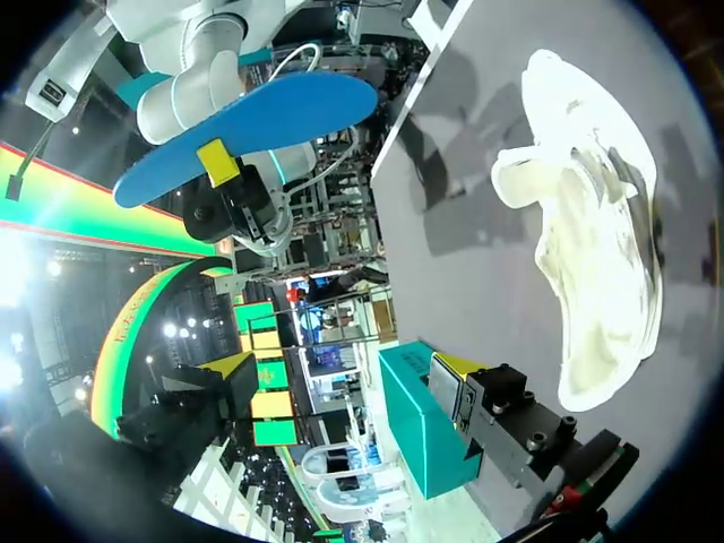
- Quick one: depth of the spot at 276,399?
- Around 4.80 meters.
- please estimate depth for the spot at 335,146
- Around 2.47 meters.
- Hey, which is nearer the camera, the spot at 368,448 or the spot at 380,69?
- The spot at 380,69.
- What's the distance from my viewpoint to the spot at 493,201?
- Around 0.30 meters.
